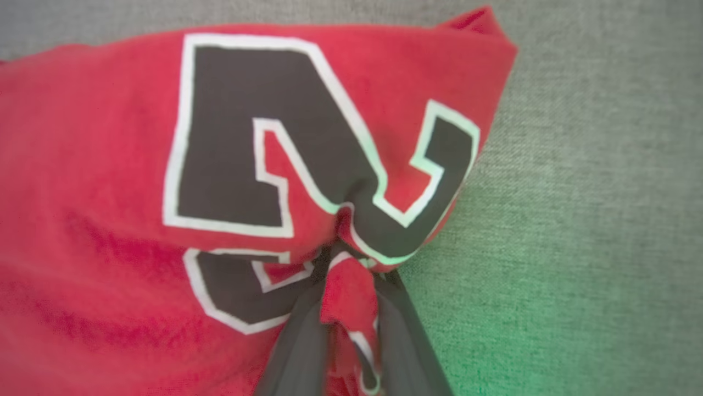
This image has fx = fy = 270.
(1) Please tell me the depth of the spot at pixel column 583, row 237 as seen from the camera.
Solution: roughly 7.5 cm
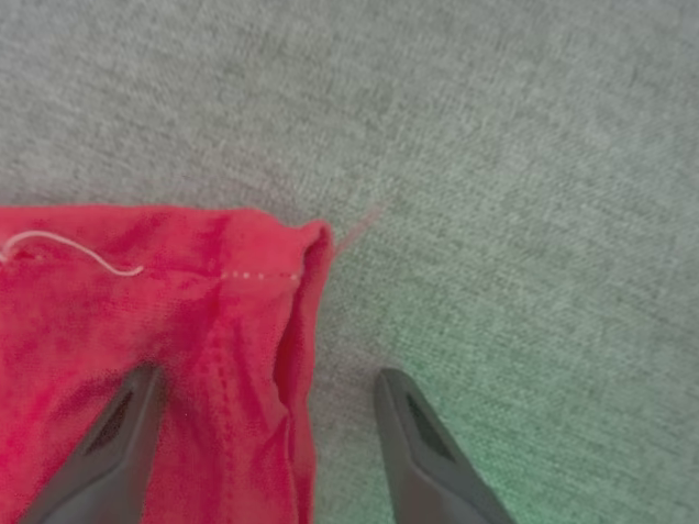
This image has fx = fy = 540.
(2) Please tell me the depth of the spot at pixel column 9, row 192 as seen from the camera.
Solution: roughly 9.0 cm
